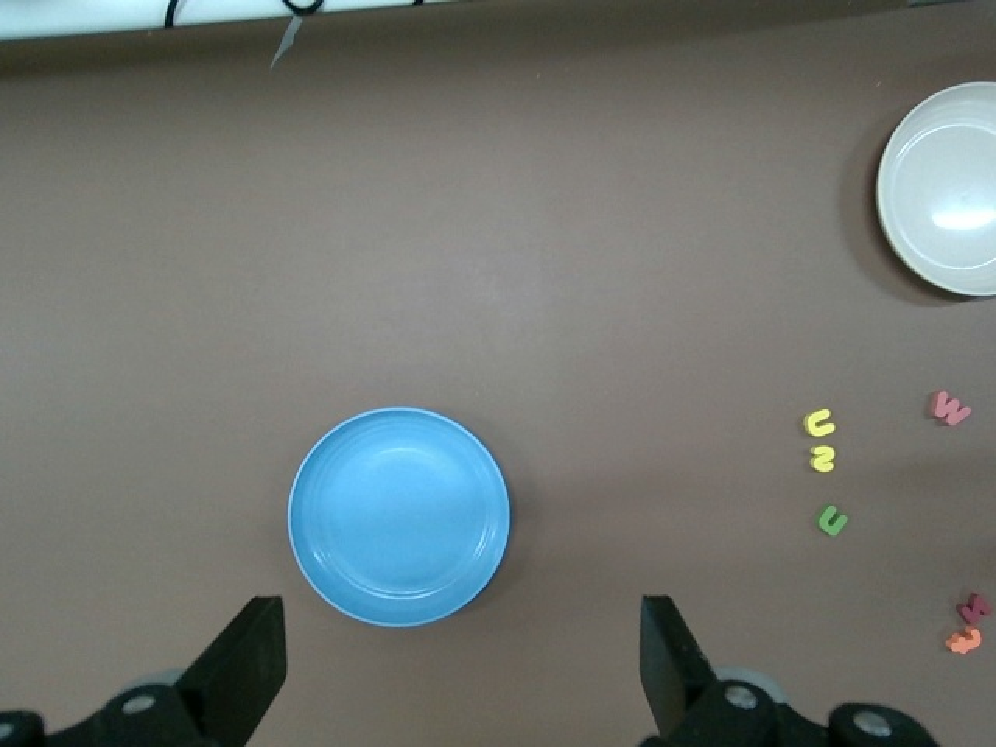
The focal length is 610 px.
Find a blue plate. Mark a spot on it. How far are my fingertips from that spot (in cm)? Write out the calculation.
Where the fingertips would meet: pixel (464, 608), depth: about 16.4 cm
Blue plate: pixel (399, 512), depth: about 55.7 cm
Forward = object depth - fingertip depth = 55.7 - 16.4 = 39.3 cm
Right of the fingertips: about -8.5 cm
Down from the fingertips: about 6.0 cm
Distance = sqrt(forward^2 + right^2 + down^2) = sqrt(39.3^2 + (-8.5)^2 + 6.0^2) = 40.7 cm
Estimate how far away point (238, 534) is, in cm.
55.8
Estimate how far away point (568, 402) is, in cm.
56.6
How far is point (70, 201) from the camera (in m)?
0.549
